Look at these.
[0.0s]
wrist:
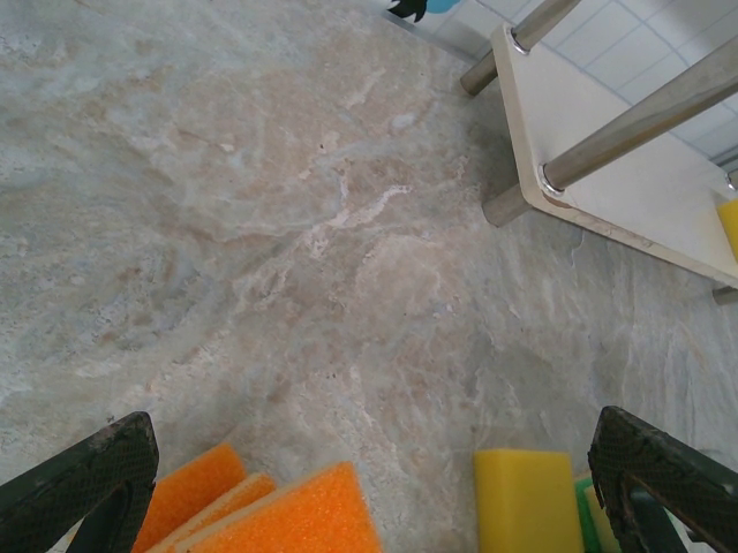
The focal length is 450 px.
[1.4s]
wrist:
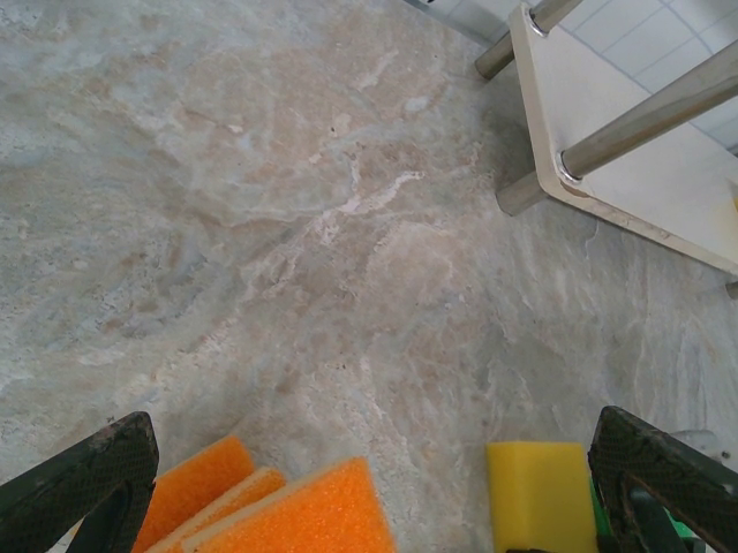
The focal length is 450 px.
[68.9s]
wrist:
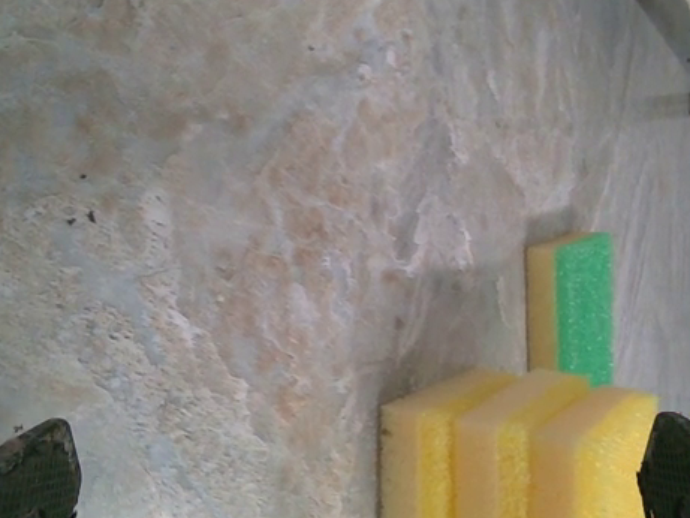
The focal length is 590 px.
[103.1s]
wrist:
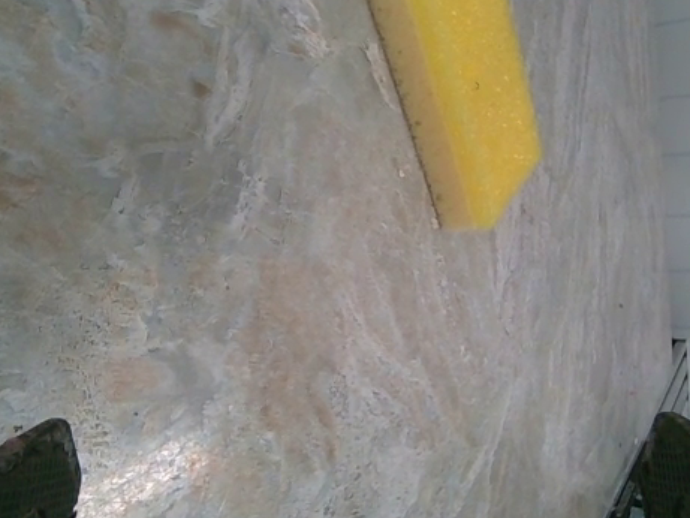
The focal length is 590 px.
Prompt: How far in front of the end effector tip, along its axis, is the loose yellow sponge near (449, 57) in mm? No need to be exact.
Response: 143 mm

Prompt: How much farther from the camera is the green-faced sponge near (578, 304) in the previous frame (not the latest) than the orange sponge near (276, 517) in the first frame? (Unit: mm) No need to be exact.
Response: 117 mm

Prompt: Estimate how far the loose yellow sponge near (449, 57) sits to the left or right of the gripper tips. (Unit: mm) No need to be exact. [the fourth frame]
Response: right by 32 mm

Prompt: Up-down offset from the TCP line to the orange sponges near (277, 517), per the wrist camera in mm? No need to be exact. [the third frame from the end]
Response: down by 73 mm

